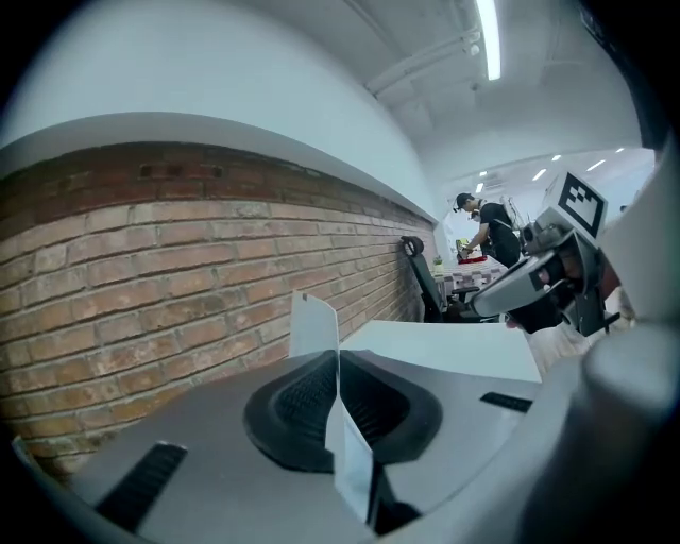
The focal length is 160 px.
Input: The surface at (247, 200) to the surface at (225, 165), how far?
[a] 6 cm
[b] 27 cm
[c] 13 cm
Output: c
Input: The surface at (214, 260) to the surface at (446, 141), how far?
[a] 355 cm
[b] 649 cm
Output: a
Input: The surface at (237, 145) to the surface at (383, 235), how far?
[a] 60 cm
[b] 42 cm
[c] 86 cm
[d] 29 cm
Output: c
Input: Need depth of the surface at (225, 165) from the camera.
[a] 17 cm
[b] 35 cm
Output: b
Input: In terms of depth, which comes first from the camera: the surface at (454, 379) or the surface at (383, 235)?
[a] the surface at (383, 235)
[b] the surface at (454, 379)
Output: b
